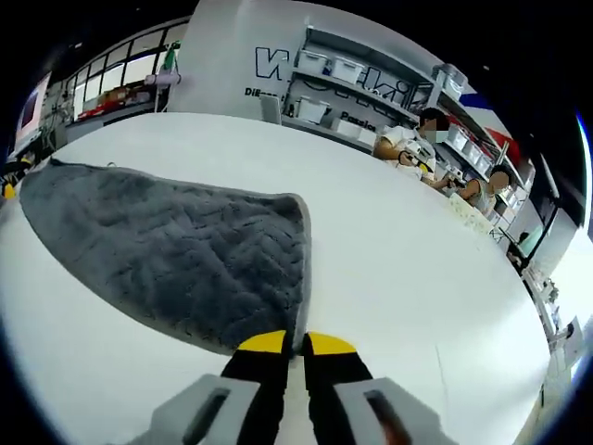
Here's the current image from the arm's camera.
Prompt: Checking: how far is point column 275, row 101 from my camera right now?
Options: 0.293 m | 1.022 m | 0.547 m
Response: 1.022 m

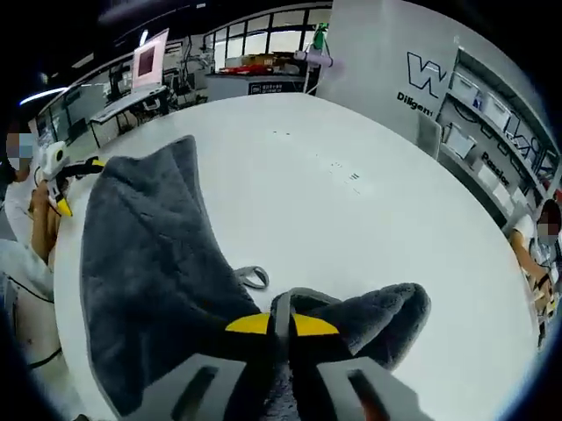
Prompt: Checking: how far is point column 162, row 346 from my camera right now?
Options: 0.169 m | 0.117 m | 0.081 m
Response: 0.117 m

